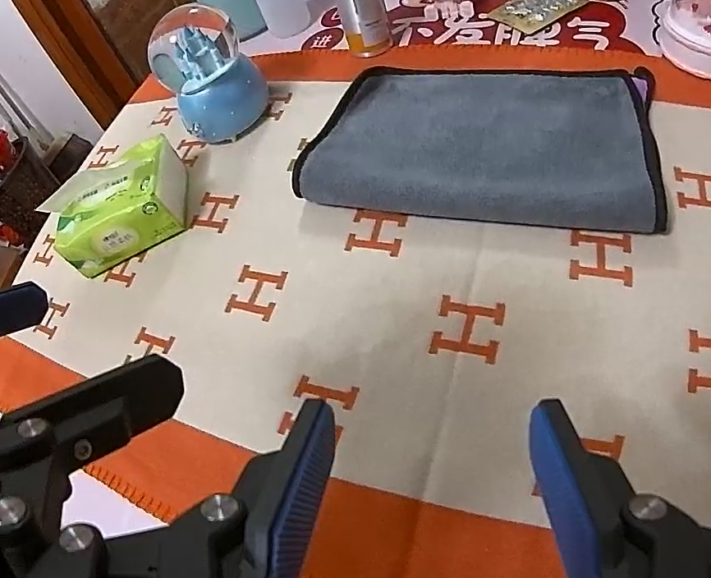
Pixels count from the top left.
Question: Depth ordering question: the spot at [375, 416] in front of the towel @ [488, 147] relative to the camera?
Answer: Yes

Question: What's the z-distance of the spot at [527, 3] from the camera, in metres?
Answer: 0.518

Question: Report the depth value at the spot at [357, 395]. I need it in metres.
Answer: 0.338

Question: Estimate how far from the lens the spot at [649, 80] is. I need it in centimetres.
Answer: 39.8

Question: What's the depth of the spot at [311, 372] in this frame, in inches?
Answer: 14.1

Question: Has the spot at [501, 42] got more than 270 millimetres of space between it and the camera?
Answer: Yes

